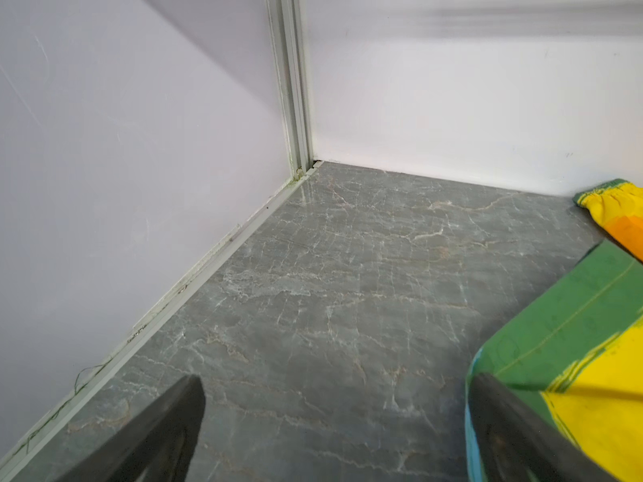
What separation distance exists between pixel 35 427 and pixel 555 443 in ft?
1.014

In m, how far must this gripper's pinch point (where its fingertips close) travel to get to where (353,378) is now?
0.119

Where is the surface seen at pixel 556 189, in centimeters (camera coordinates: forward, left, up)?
(36.0, -32.3, 6.6)

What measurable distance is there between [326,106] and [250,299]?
0.337 meters

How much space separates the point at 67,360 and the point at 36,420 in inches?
1.58

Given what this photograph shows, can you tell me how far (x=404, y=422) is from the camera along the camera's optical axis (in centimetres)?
17.8

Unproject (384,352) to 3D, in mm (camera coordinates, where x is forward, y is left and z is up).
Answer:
(214, -50, -83)

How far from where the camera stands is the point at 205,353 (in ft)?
0.750

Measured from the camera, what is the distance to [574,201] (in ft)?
1.100

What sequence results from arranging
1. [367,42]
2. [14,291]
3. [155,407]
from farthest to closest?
1. [367,42]
2. [14,291]
3. [155,407]

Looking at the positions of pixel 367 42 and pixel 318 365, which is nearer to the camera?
pixel 318 365

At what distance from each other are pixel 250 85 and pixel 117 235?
0.805 feet

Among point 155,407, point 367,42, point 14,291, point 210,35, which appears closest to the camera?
point 155,407

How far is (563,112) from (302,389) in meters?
0.426

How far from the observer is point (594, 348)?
0.190 meters

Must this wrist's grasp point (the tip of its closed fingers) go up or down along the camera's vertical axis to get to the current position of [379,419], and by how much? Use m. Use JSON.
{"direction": "down", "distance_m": 0.062}

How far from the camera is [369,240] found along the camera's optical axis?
1.032 feet

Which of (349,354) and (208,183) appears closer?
(349,354)

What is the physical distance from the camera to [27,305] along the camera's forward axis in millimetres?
209

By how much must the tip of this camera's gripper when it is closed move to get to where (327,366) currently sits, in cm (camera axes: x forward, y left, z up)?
(11.6, -0.2, -4.1)

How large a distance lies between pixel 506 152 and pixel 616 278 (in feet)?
0.758

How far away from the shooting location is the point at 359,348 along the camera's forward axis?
0.218 metres

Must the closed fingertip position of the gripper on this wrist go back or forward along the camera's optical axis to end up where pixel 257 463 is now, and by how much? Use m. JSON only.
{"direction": "forward", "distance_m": 0.076}

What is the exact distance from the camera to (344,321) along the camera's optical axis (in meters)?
0.238

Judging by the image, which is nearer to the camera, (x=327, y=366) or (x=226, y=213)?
(x=327, y=366)

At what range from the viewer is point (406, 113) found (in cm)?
40.8

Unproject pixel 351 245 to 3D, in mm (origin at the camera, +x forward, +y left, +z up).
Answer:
(311, -35, -5)
